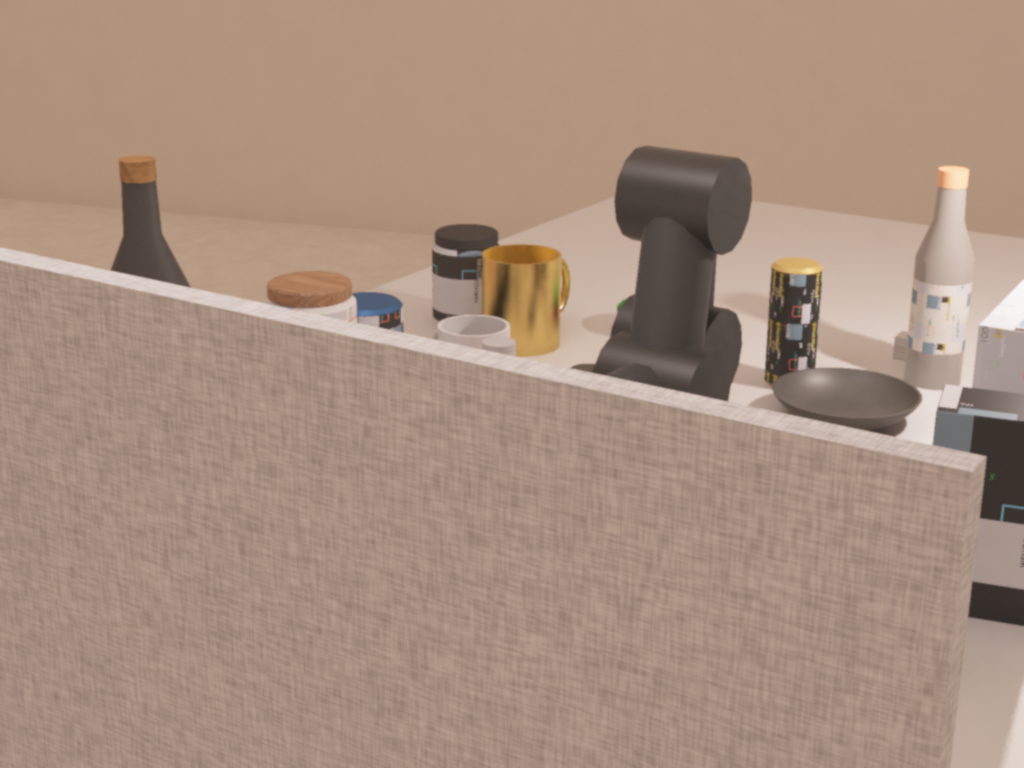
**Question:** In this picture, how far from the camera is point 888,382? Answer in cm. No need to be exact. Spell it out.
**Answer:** one hundred sixty-two centimetres

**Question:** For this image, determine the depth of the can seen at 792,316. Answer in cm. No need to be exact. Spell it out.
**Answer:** one hundred sixty-three centimetres

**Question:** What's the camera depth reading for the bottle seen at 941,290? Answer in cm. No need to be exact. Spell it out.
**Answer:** one hundred sixty-three centimetres

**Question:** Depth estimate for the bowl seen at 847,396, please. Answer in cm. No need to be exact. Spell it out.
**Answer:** one hundred sixty-three centimetres

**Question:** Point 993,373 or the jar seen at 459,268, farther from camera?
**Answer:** the jar seen at 459,268

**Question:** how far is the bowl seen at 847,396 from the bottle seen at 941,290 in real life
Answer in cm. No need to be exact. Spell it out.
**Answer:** fifteen centimetres

